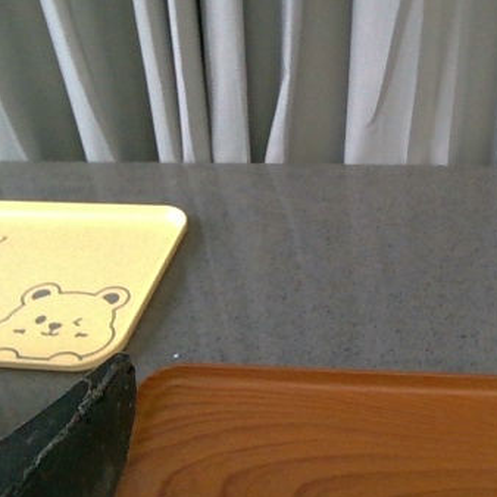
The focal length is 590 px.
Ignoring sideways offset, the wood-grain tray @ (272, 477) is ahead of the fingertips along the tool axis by 155 mm.
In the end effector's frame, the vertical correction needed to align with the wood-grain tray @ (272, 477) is 227 mm down.
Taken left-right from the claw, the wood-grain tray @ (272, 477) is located 42 mm to the left.
